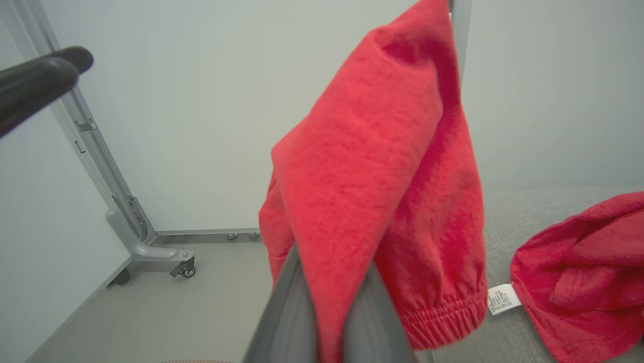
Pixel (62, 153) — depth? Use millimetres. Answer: Pixel (62, 153) sits about 570 millimetres away.
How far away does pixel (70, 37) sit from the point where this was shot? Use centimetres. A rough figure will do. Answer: I'd say 57 centimetres.
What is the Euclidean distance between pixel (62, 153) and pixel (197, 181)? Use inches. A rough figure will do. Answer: It comes to 13 inches.
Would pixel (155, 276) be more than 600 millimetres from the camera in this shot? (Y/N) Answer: Y.
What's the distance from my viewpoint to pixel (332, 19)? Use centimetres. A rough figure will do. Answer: Looks like 52 centimetres.
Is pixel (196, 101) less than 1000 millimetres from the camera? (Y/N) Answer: Y.
